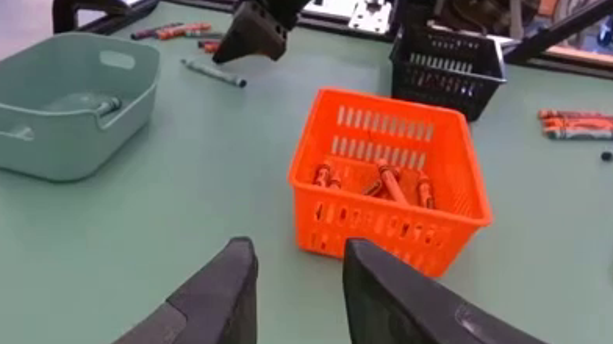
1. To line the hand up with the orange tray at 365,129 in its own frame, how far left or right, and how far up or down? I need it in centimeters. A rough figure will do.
Right by 8 centimeters, down by 5 centimeters
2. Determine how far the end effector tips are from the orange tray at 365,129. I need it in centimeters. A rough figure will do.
Roughly 32 centimeters
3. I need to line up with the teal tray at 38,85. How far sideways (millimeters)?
Left by 198 millimeters
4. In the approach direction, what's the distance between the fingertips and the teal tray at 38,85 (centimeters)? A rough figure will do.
Roughly 34 centimeters
